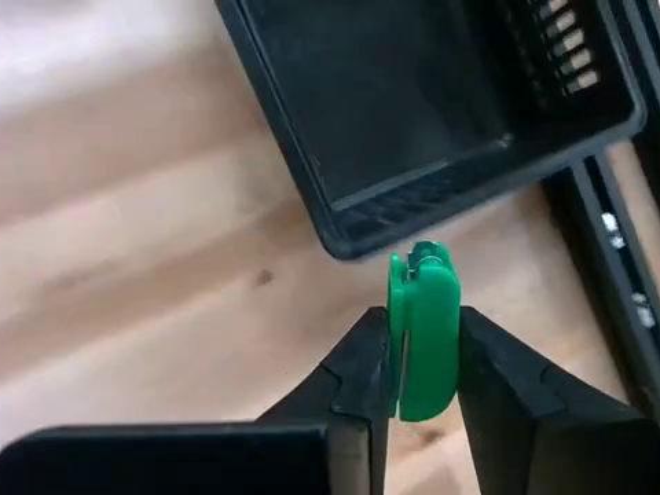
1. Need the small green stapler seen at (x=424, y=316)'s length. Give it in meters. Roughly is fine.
0.04 meters
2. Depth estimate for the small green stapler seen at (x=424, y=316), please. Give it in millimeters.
92 millimeters
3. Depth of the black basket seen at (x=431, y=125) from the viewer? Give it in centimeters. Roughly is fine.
18 centimeters
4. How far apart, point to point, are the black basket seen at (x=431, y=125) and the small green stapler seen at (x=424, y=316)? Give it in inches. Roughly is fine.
4 inches
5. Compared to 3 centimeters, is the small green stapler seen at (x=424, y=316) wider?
No
